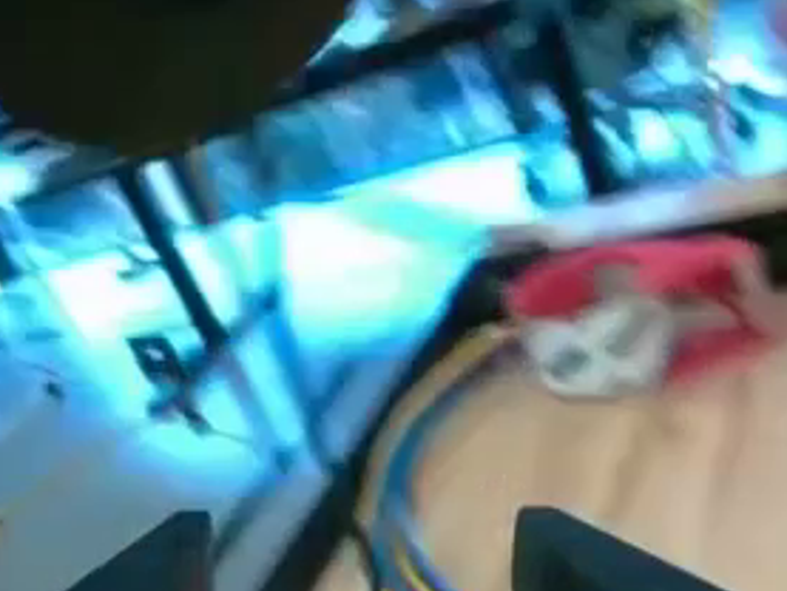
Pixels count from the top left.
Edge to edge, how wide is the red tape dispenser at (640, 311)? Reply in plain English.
In reality, the red tape dispenser at (640, 311) is 85 mm wide.
